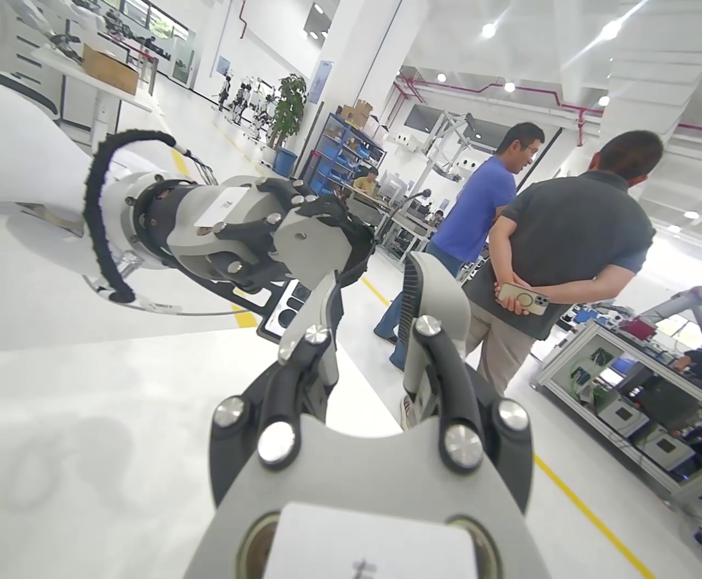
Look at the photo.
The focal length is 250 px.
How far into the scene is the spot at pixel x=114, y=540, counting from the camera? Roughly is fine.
0.2 m
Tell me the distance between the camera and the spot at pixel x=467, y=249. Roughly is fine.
1.4 m
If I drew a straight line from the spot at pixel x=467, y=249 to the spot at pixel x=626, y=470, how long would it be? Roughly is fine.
2.8 m
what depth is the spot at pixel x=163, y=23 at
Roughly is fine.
5.1 m
